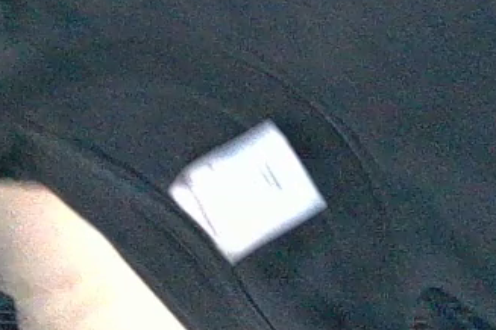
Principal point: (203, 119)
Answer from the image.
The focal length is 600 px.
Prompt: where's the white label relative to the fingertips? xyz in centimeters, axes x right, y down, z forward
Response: (1.6, -0.6, 12.4)

